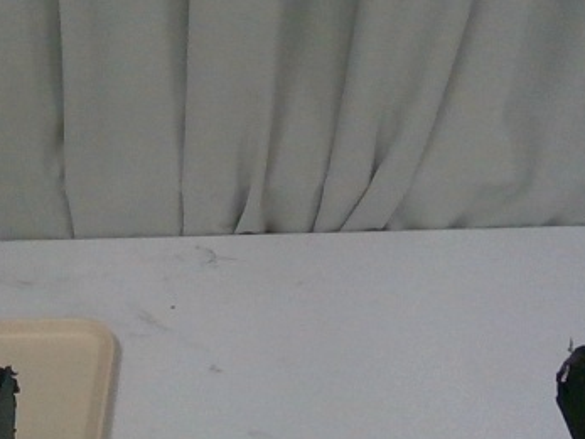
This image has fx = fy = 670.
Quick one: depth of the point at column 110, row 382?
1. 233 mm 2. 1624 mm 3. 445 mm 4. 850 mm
3.
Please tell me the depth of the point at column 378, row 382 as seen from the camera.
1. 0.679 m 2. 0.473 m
2.
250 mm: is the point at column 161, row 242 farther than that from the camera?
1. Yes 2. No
1.
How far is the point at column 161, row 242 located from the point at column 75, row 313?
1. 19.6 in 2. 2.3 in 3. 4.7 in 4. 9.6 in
3.
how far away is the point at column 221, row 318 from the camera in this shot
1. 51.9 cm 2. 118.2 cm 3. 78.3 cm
1.
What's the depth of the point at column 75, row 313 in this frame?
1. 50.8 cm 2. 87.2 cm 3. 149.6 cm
1.
